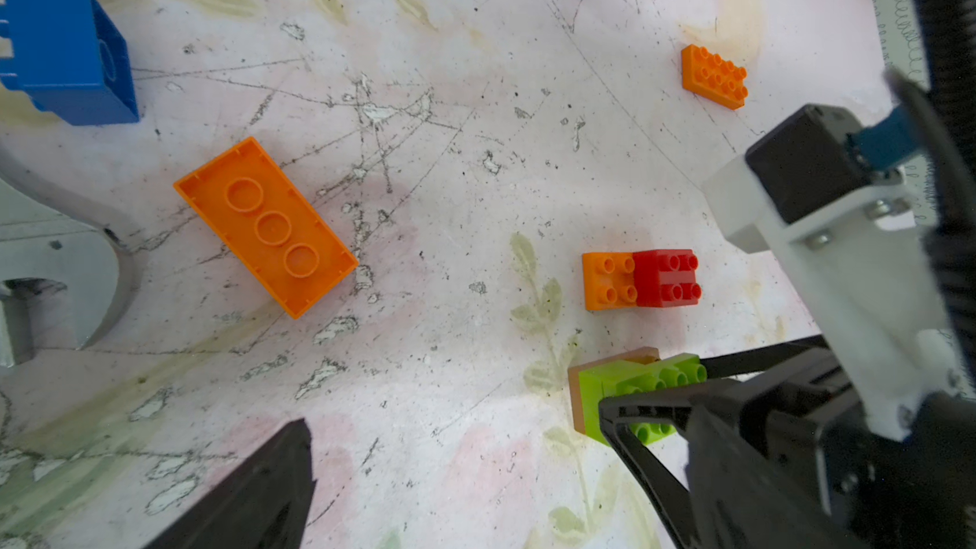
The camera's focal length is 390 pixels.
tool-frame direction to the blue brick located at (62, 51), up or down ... up
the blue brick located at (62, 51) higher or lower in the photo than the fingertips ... higher
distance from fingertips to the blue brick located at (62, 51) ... 16.9 centimeters
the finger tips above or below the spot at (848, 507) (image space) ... above
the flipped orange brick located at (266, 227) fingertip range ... 12.0 centimeters
